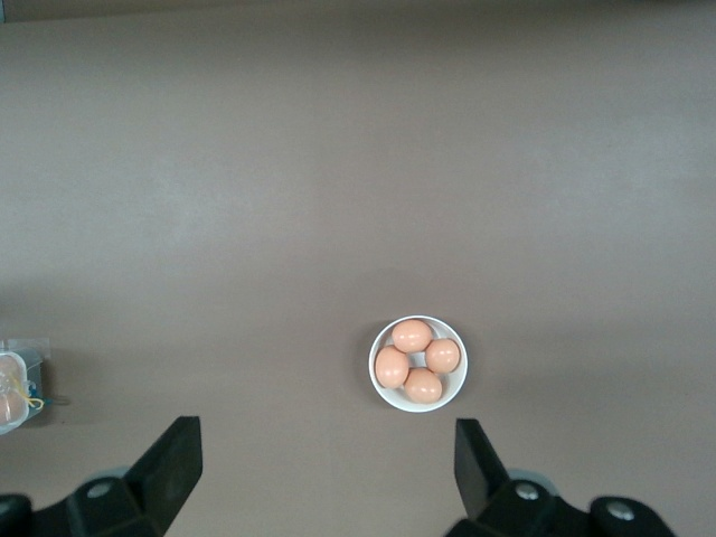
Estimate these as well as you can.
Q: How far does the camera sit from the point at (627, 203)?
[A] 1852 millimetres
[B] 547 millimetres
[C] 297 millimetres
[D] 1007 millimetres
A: B
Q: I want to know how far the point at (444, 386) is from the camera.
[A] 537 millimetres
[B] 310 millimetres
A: A
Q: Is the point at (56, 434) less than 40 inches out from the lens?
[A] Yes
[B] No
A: A
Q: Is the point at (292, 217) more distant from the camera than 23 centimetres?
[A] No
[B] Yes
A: B
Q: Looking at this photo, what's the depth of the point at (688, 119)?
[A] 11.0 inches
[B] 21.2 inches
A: B
